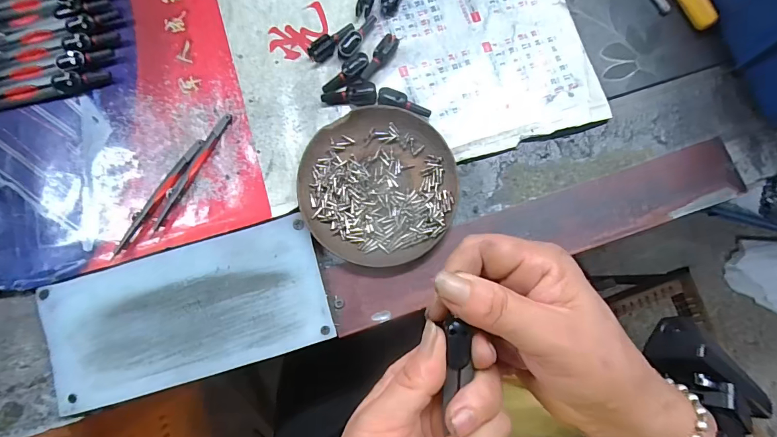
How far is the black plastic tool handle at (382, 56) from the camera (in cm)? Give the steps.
Edge pixels: (395, 36), (363, 79)
Actual span across the line of sight ≈ 4.4 cm
Span in pixels = √((395 - 363)² + (79 - 36)²) = 54 px
Focal length ≈ 400 px
Depth = focal length · actual span / span in pixels = 400 · 4.4 / 54 = 32.6 cm
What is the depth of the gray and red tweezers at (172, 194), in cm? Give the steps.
Edge pixels: (223, 116), (116, 255)
Actual span across the line of sight ≈ 13.4 cm
Span in pixels = √((223 - 116)² + (255 - 116)²) = 175 px
Depth = focal length · actual span / span in pixels = 400 · 13.4 / 175 = 30.6 cm
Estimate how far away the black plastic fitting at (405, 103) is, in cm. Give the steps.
Edge pixels: (377, 96), (431, 111)
Actual span across the line of sight ≈ 4.4 cm
Span in pixels = √((431 - 377)² + (111 - 96)²) = 56 px
Depth = focal length · actual span / span in pixels = 400 · 4.4 / 56 = 31.4 cm
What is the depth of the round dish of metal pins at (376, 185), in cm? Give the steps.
Edge pixels: (296, 185), (458, 185)
Actual span across the line of sight ≈ 12.1 cm
Span in pixels = 458 - 296 = 162 px
Depth = focal length · actual span / span in pixels = 400 · 12.1 / 162 = 29.9 cm
